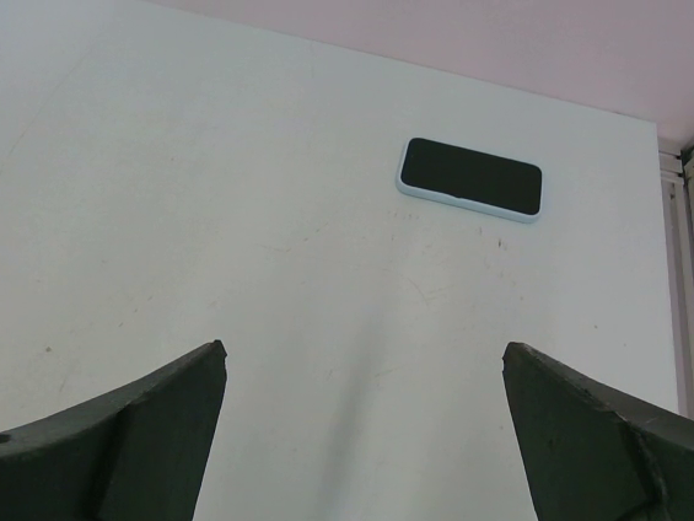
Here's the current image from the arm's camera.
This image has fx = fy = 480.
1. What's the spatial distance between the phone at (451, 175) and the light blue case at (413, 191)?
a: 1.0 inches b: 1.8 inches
b
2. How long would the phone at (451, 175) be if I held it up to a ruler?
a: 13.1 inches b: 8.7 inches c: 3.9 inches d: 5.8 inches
d
